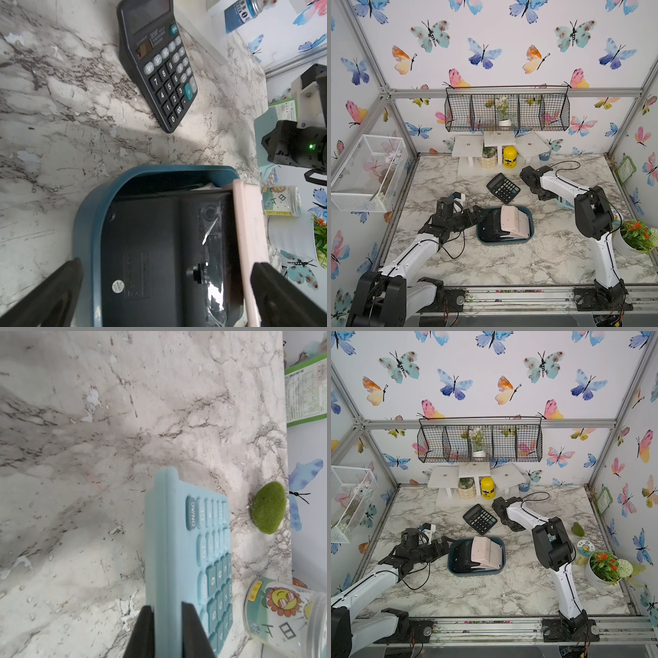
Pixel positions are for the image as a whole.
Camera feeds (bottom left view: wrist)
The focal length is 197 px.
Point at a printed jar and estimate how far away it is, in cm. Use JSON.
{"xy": [288, 614], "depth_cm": 24.0}
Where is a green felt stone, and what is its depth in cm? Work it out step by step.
Position in the image: (268, 507)
Edge pixels: (254, 496), (285, 516)
Apparent size = sqrt((285 - 254)^2 + (516 - 496)^2) = 37 px
Physical size ≈ 5.1 cm
Distance = focal length * physical size / apparent size = 197 * 5.1 / 37 = 27.2 cm
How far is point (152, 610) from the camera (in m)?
0.087
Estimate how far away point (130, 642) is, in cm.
7.2
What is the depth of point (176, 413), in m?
0.191
